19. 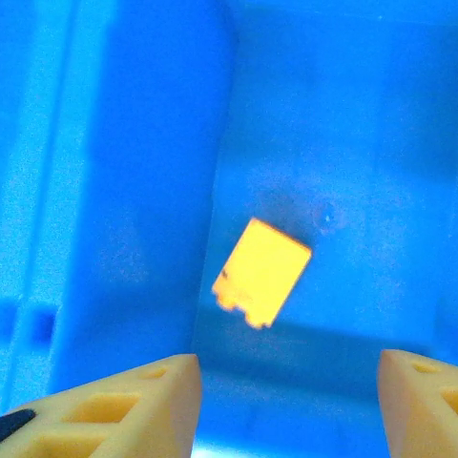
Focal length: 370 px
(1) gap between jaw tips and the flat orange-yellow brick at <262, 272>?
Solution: approx. 7.7 cm
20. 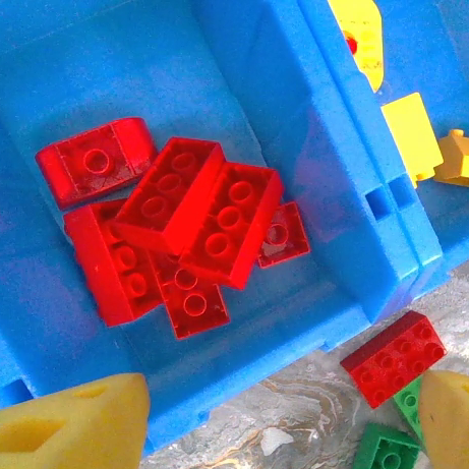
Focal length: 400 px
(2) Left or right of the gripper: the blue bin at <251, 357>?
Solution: left
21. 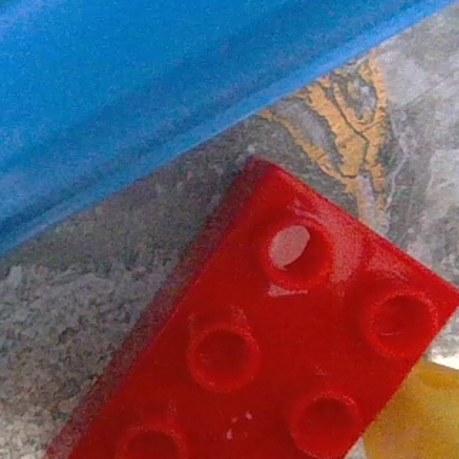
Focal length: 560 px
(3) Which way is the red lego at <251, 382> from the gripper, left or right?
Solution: right
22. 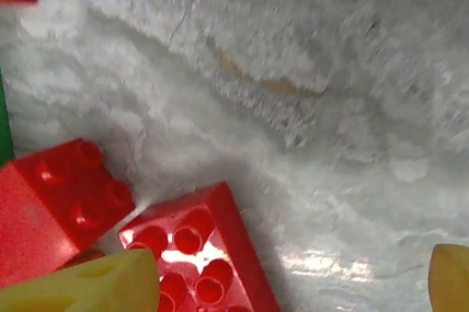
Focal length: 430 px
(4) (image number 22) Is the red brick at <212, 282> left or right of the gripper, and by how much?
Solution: 2.4 cm to the left
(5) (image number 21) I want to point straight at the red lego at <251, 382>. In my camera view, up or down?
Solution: up
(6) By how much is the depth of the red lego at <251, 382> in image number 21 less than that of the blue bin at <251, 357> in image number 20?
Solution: 13.6 cm
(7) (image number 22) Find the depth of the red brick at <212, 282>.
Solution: approx. 12.8 cm
